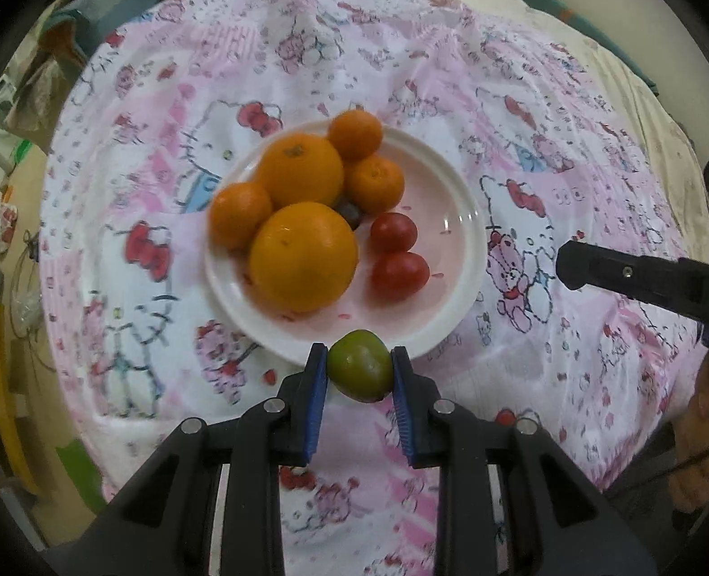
**Measure the straight-line distance from point (292, 109) to point (363, 92). Report lengths in centimeters. Leave out the unit.**
7.5

**What's the spatial distance between point (138, 164) and point (135, 187) (centimeters)? Leave out the unit.**
3.0

**closer to camera: point (582, 168) or point (202, 182)?**
point (202, 182)

**Of point (363, 92) and point (566, 318), which sits deeper in the scene?**
point (363, 92)

**Now find how far point (566, 318) is from point (582, 168). Report lengths in centimeters. Leave out the unit.**
19.9

**Tell me how far into the scene point (138, 164) sits, measured from the camera. Report lengths in centimeters. Leave out the unit.**
16.8

**how far away is point (292, 109) from the camera in this shot
Report lengths in centimeters. Leave out the unit.**
21.9

**Say the depth of point (135, 187). Report lengths in centimeters. Leave out the unit.**
16.0

